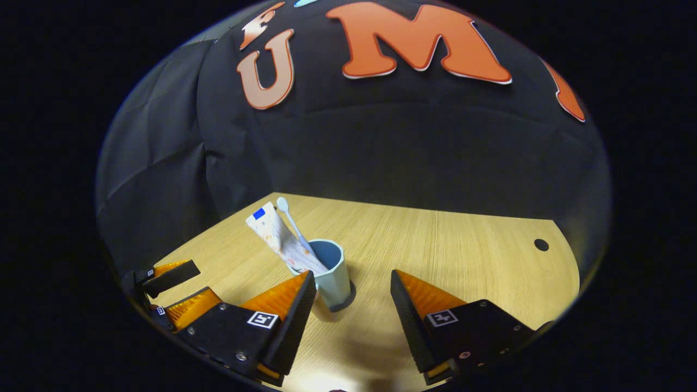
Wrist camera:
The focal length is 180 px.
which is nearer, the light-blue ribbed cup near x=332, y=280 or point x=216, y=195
light-blue ribbed cup near x=332, y=280

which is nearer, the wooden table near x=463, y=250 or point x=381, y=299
point x=381, y=299

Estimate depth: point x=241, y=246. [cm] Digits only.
40.1

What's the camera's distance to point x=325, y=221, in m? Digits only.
0.472

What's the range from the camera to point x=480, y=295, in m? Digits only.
0.191

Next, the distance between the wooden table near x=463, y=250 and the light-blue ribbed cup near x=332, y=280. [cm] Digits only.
28.0

